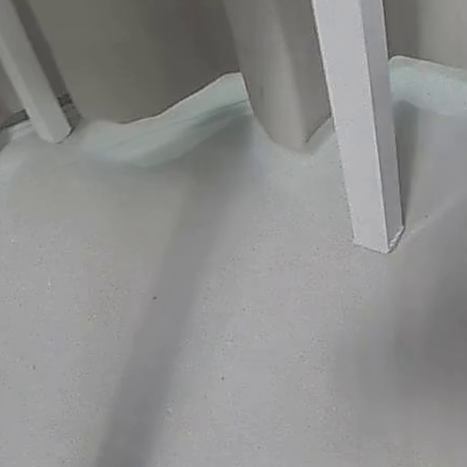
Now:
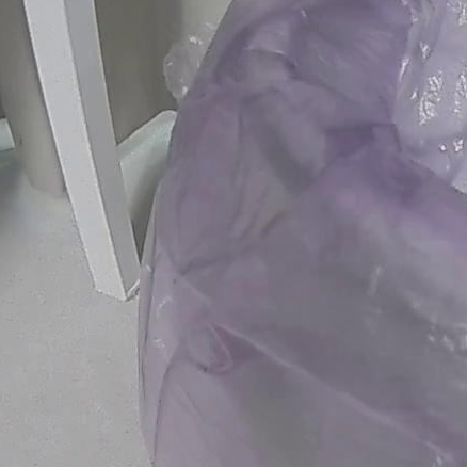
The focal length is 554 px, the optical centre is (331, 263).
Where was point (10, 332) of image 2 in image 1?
[265, 287]
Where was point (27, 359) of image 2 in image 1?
[288, 316]
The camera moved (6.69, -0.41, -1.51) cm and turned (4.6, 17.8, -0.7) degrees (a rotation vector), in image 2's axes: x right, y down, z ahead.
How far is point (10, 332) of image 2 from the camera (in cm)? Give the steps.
Match in image 1: (265, 287)
Lens distortion: too large to triangulate
Depth by eye ~ 34.2 cm
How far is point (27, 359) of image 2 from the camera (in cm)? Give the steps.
Match in image 1: (288, 316)
Lens distortion: too large to triangulate
Depth by eye ~ 32.9 cm
